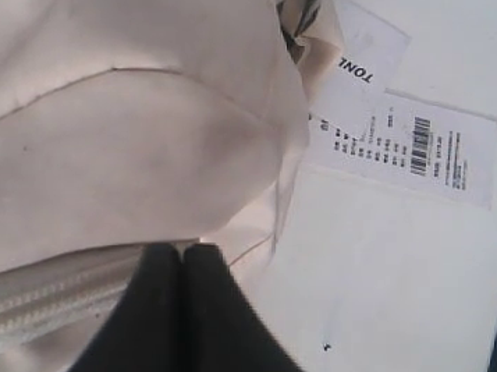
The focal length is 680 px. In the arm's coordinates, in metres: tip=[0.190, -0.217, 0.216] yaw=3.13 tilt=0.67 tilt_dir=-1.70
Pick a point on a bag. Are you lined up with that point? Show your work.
Bag: at (78, 128)
Where the gripper would land if lowered vertically: (132, 315)
Error right in the picture ≈ -0.019 m
Error up in the picture ≈ 0.031 m
Picture right, in the arm's axes = (cos(yaw), sin(yaw)) = (cos(3.13), sin(3.13)) = (-1.000, 0.012)
Picture up, in the arm's axes = (-sin(yaw), cos(yaw)) = (-0.012, -1.000)
Move = error right · picture right + error up · picture up = -0.019 · (-1.000, 0.012) + 0.031 · (-0.012, -1.000) = (0.019, -0.031) m
Target = tip + move = (0.190, -0.217) + (0.019, -0.031) = (0.209, -0.248) m
Distance to move = √(0.019² + (-0.031)²) = 0.036 m
Lined up (within 0.02 m)? 0.036 ≥ 0.02, so no
